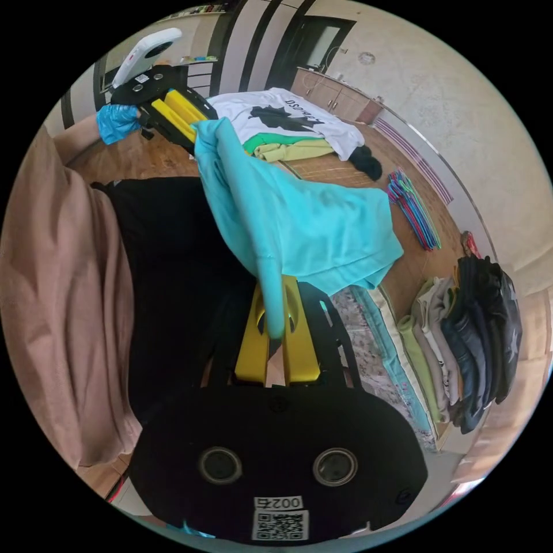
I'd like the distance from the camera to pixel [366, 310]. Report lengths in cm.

It's about 45.2 cm away.

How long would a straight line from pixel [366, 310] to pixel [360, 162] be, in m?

~0.694 m

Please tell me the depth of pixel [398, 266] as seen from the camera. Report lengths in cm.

49.8 cm.

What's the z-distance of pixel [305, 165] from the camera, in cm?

The depth is 51.0 cm.

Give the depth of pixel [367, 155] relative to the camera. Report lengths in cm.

59.4 cm.

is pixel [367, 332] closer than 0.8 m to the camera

yes

